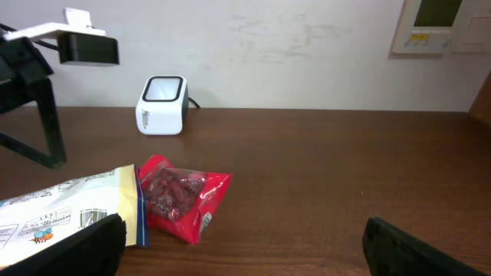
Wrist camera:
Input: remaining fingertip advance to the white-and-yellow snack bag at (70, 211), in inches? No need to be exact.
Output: Around 5 in forward.
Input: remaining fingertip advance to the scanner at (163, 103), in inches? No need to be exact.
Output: Around 15 in forward.
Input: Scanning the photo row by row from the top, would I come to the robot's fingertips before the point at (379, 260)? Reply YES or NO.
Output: YES.
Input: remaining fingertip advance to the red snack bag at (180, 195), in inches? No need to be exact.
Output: Around 7 in forward.
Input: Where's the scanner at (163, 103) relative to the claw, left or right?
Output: The scanner at (163, 103)? left.
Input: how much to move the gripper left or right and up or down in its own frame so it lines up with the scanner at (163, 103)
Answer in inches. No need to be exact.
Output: The sideways and vertical offset from the gripper's axis to the scanner at (163, 103) is 6 in left and 3 in down.
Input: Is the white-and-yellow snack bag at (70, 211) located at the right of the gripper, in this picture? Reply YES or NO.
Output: NO
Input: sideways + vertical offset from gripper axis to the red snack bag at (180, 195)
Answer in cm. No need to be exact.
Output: The gripper should go 8 cm left and 11 cm down.
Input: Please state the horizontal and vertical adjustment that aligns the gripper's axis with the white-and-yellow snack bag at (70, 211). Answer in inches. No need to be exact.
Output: Shift 7 in left and 4 in down.
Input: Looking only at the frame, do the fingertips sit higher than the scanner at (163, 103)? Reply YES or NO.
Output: NO.
